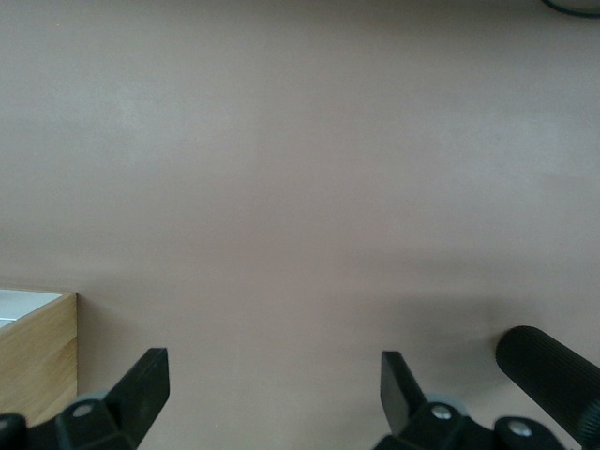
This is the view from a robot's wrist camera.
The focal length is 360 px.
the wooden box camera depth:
49.5 centimeters.
